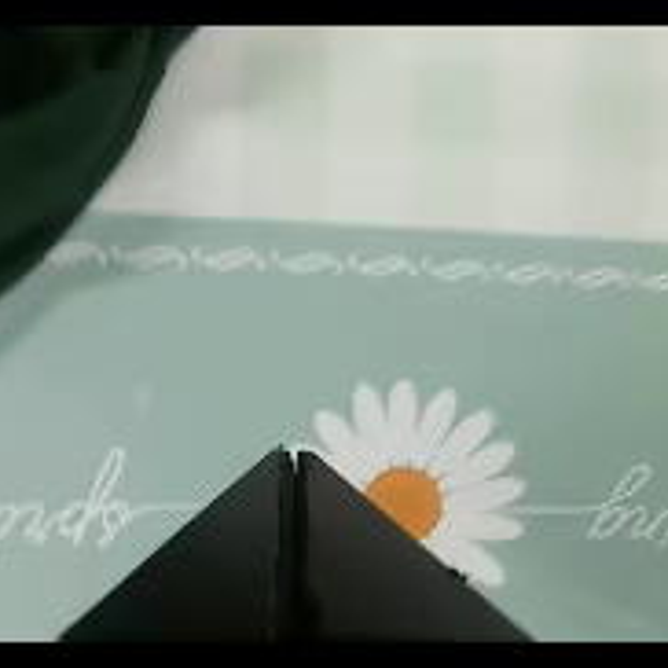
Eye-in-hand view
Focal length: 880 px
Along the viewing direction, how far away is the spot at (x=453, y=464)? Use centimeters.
About 40.3cm.
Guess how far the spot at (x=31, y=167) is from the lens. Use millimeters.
I'd estimate 337mm.
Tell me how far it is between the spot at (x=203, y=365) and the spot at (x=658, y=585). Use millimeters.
The distance is about 242mm.
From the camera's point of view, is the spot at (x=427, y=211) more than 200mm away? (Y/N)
Y
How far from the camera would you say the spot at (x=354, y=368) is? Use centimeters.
It's 39.4cm away.
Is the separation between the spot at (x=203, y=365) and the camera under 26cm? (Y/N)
N
